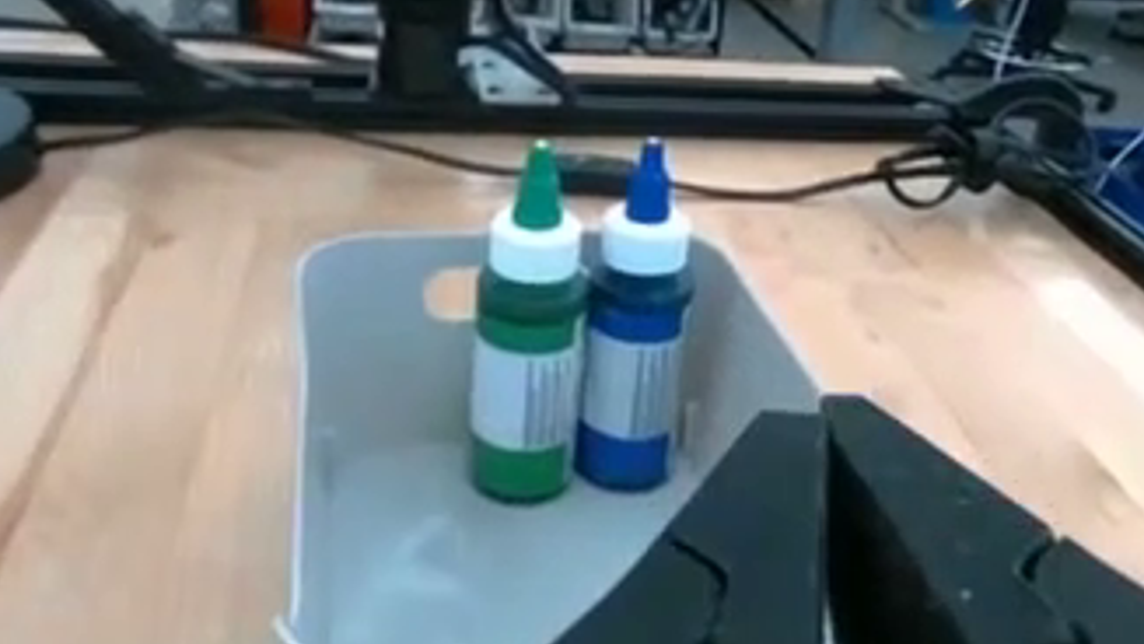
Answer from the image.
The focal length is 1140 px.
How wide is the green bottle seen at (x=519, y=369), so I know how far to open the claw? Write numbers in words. three centimetres
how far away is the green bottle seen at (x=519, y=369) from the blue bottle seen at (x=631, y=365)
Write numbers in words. four centimetres
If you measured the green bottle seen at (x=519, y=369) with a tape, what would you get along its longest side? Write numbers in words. twelve centimetres
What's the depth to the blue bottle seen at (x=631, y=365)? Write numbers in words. thirty-six centimetres
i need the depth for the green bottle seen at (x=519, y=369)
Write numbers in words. thirty-four centimetres
